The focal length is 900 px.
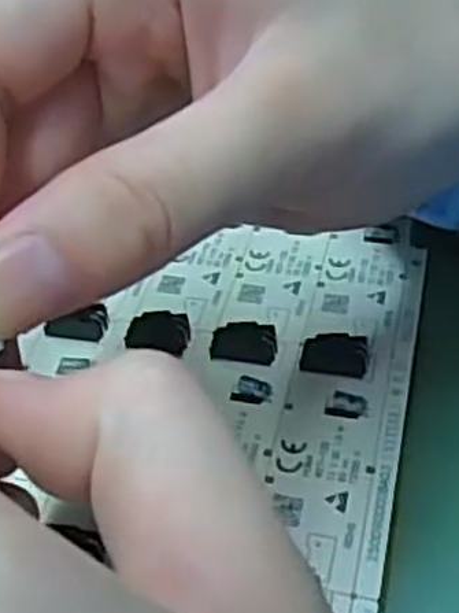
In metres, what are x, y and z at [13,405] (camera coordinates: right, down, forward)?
(-0.029, 0.013, 0.123)

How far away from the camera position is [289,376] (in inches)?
9.34

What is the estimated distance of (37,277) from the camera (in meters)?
0.14

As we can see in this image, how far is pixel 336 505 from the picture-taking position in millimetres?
211

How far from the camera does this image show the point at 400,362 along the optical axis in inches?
9.36

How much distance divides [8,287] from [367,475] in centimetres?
11.2

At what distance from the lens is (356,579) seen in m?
0.20

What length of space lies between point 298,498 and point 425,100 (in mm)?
101

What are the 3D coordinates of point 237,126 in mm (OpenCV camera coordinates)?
(1, -28, 138)

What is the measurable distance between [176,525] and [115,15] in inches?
3.31

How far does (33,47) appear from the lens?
0.14m

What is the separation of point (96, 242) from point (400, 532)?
0.11m

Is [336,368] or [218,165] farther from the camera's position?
[336,368]

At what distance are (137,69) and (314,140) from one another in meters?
0.04

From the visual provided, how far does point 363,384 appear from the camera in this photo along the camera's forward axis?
233 mm

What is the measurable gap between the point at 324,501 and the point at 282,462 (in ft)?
0.05

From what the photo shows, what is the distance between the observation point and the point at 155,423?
0.376 feet

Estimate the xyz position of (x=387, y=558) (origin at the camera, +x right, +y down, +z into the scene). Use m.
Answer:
(0.034, 0.053, 0.202)

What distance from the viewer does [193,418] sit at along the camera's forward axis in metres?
0.12
